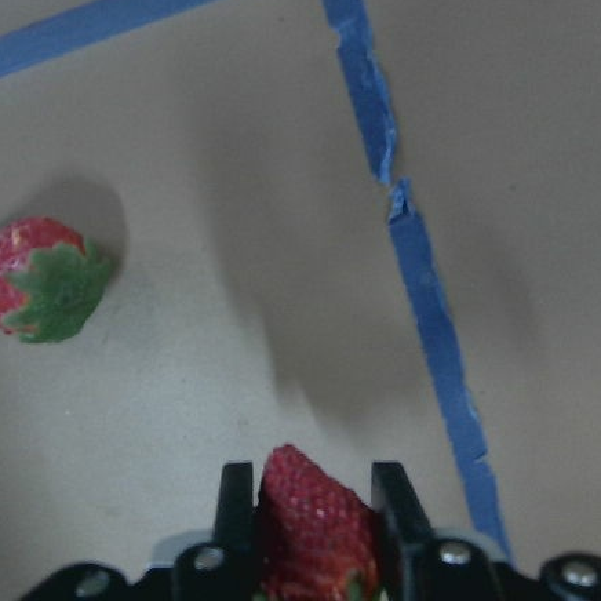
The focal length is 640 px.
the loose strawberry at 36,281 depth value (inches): 6
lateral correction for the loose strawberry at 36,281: left
